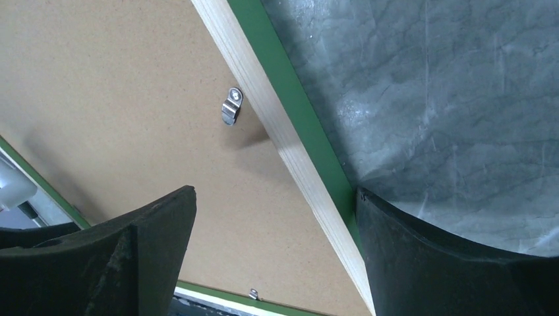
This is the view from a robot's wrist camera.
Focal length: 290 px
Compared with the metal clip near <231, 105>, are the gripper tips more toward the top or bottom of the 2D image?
bottom

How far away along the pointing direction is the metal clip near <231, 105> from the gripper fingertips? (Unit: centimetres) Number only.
3.7

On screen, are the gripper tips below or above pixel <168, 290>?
above

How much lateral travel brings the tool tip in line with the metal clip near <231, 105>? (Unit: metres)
0.023 to the left

